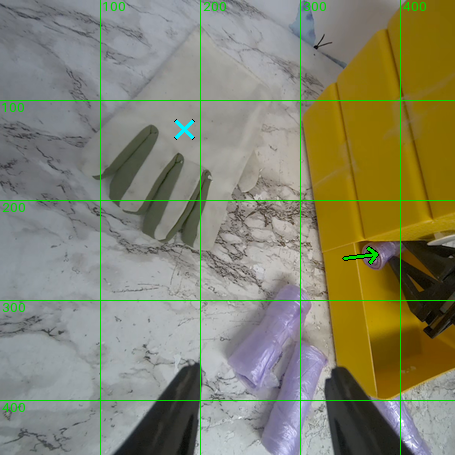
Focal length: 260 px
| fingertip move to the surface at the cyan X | left: 0.088 m, up: 0.054 m, forward: 0.251 m |
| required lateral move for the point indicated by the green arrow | right |
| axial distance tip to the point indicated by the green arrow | 0.242 m |
